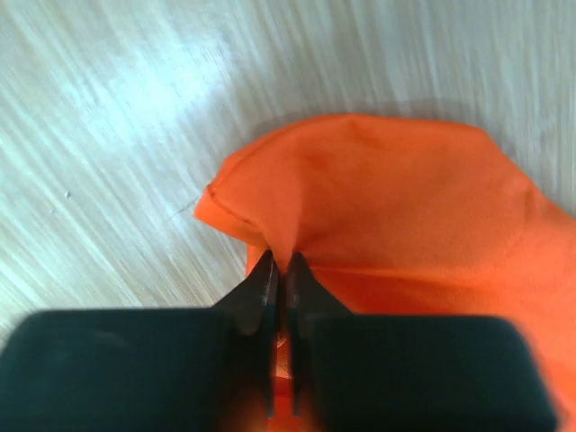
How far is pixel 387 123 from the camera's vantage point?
0.415ft

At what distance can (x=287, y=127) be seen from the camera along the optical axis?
0.128 m

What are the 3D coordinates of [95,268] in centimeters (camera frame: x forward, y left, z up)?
(15.5, 8.6, -2.3)

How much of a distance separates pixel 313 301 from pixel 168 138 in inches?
3.20

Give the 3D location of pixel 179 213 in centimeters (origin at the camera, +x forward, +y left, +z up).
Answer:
(14.4, 4.5, 0.1)

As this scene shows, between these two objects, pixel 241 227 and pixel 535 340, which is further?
pixel 535 340

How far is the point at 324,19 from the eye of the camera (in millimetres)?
113

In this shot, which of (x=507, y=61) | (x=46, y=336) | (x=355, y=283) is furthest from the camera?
(x=355, y=283)

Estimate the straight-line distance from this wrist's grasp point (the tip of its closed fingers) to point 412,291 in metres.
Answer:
0.061

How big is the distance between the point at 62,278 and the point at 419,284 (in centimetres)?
16.0

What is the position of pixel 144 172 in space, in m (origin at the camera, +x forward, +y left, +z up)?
(0.135, 0.056, 0.017)

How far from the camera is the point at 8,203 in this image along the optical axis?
13.8 cm

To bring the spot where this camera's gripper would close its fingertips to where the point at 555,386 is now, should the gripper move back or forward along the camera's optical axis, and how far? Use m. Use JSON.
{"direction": "forward", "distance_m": 0.038}

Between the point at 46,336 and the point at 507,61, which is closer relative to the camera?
the point at 46,336

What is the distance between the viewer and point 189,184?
0.138 m

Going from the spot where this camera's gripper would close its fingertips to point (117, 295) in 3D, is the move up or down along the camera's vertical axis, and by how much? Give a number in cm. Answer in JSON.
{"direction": "down", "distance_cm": 1.9}

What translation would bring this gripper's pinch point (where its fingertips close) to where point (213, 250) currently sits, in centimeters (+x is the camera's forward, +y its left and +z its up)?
(0.4, 3.0, 0.3)

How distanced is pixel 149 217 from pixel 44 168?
0.137 feet

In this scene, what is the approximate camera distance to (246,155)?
13.0 centimetres

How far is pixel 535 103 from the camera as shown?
130 millimetres

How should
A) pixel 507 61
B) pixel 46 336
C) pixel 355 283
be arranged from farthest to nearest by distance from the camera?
pixel 355 283 > pixel 507 61 > pixel 46 336

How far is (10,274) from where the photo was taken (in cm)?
15.4

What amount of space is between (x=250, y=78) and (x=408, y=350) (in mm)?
109

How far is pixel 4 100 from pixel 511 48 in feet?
0.575

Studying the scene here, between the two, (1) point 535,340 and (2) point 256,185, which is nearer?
(2) point 256,185

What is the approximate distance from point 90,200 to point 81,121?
31 mm

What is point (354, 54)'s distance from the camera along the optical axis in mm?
119
